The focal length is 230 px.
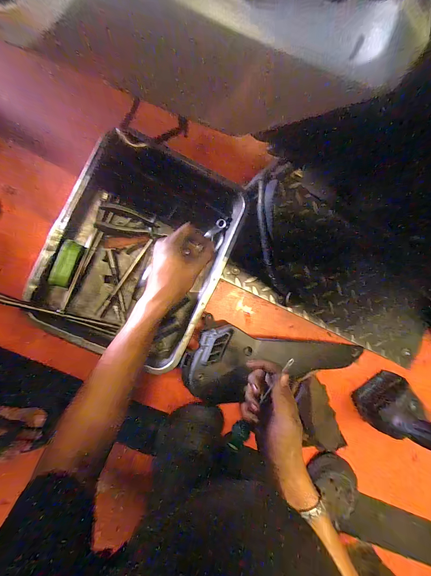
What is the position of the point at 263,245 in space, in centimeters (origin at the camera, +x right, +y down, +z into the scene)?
(9.2, -8.2, 43.9)

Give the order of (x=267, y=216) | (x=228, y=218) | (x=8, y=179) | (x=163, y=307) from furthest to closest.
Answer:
(x=8, y=179), (x=228, y=218), (x=267, y=216), (x=163, y=307)

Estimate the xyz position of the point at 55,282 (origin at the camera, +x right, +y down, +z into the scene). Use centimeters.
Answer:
(-25.4, -1.0, 36.4)

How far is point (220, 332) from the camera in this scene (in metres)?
0.427

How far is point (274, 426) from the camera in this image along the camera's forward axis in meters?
0.272

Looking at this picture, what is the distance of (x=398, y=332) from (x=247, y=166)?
501mm

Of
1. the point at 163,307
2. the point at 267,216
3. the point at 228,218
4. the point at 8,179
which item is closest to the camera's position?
the point at 163,307

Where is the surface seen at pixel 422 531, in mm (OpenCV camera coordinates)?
(541, 634, 591)

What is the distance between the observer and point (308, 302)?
50.3 cm

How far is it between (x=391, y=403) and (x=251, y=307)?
1.076ft

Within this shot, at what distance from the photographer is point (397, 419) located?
1.384 ft

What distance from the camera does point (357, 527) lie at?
26.56 inches

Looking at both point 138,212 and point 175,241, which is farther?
point 138,212

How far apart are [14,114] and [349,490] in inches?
43.61

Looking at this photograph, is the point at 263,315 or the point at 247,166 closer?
the point at 247,166

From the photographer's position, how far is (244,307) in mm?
487

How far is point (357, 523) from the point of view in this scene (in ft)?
2.237

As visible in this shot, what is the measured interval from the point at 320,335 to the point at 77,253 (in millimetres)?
511

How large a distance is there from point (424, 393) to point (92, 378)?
2.337ft

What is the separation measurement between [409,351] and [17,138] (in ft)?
3.468

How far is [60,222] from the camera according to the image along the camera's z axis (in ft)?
1.307

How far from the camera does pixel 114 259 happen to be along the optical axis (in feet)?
1.463

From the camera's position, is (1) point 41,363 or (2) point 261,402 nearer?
(2) point 261,402
